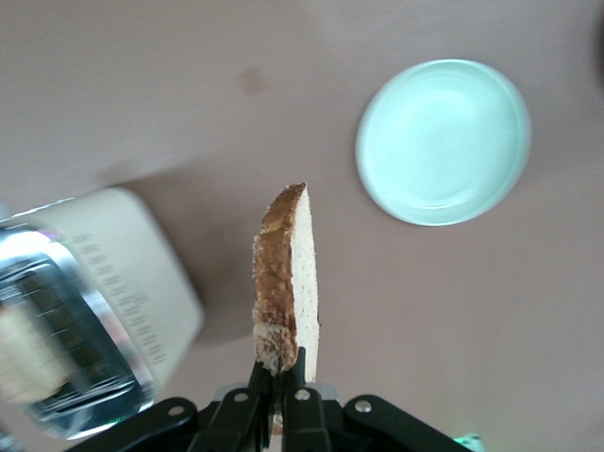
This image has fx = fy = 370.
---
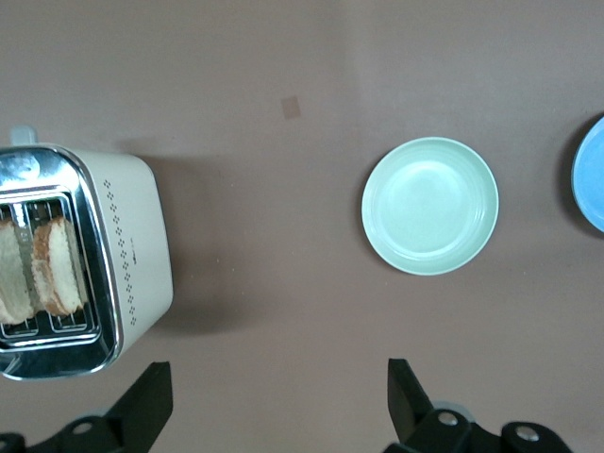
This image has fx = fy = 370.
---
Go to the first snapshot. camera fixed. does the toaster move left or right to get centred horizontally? Right
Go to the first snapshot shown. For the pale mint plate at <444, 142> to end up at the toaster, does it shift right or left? Left
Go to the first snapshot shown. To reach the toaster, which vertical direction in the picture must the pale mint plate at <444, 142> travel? Down
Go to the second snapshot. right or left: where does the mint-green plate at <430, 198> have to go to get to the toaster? Left
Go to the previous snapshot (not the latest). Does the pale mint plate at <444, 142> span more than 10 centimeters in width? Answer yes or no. Yes
